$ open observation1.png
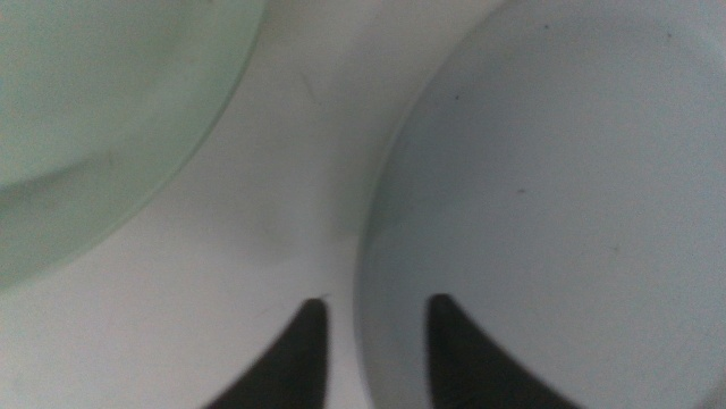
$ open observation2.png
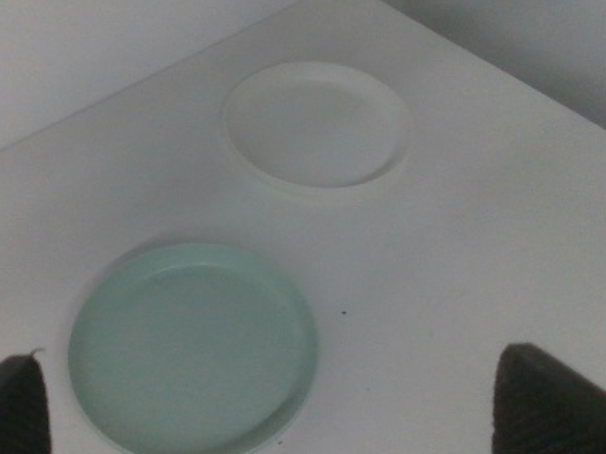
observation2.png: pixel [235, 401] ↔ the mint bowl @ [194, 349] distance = 5.4 cm
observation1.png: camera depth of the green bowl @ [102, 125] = 12.7 cm
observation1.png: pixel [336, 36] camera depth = 14.2 cm
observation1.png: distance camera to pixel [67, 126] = 12.4 cm
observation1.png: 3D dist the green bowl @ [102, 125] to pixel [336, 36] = 6.4 cm
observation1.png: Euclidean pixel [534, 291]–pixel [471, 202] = 3.7 cm
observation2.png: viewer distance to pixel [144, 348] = 55.7 cm
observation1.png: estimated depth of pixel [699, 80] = 17.4 cm
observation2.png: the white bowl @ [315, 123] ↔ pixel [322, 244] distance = 15.4 cm
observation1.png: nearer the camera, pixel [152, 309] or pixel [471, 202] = pixel [152, 309]
